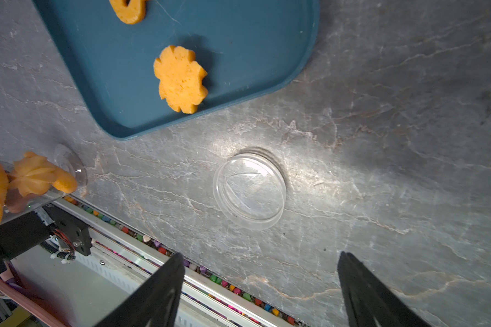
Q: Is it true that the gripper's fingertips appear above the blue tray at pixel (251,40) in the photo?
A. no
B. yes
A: A
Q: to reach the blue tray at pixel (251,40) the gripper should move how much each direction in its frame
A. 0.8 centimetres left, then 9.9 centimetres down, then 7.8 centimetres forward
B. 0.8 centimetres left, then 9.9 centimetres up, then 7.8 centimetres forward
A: B
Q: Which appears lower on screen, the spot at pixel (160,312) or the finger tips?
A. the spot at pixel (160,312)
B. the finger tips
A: A
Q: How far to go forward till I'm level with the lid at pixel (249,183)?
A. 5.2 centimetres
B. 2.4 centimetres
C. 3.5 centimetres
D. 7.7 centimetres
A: D
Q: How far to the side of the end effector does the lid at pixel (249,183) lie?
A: 1.1 centimetres left.
